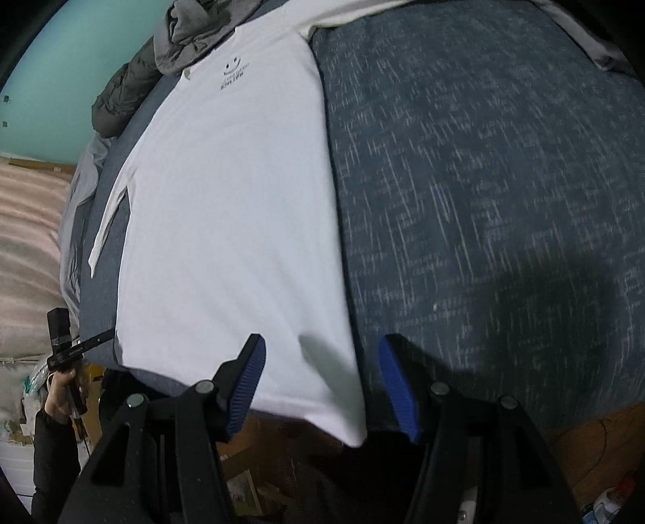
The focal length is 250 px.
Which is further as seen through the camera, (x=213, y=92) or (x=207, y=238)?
(x=213, y=92)

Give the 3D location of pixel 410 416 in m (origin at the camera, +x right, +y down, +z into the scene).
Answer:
(0.029, 0.046, 0.069)

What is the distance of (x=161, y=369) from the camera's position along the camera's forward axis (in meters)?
0.253

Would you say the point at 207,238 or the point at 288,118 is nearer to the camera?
the point at 288,118

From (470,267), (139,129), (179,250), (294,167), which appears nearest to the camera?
(470,267)

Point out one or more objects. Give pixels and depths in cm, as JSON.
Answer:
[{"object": "bed cover", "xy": [483, 181], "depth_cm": 10.7}, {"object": "long-sleeved shirt", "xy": [226, 225], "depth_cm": 20.9}]

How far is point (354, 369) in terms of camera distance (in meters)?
0.128

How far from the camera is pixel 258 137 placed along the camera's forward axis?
0.208 meters

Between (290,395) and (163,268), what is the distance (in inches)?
9.66

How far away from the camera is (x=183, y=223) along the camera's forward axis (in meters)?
0.260

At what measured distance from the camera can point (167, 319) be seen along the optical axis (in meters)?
0.254

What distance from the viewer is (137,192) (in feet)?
1.308

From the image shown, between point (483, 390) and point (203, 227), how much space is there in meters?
0.267

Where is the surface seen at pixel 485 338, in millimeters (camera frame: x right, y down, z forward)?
(80, 31, 99)

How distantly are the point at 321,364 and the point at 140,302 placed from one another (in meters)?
0.334

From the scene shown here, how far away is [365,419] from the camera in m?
0.124

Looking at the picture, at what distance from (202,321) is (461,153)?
24.4 cm

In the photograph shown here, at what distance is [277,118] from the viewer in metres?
0.199
